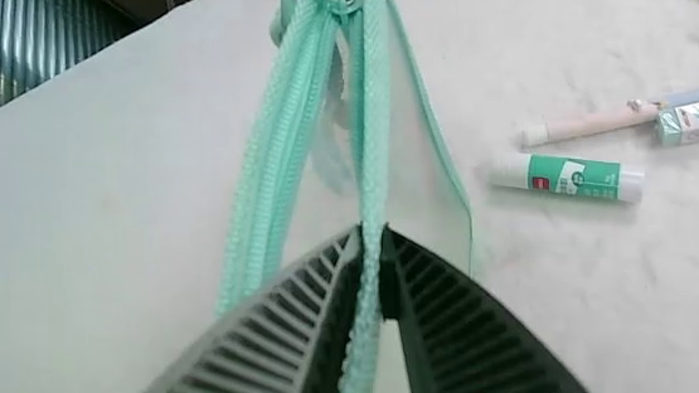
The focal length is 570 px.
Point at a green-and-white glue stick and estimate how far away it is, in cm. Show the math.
Position in the image: (606, 180)
Endpoints: (490, 167), (642, 185)
Apparent size = sqrt((642 - 490)^2 + (185 - 167)^2) = 153 px
Actual size: about 7.6 cm
Depth = focal length * actual size / apparent size = 570 * 7.6 / 153 = 28.3 cm
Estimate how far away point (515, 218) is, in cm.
30.8
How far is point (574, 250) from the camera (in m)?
0.292
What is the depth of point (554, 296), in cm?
28.7
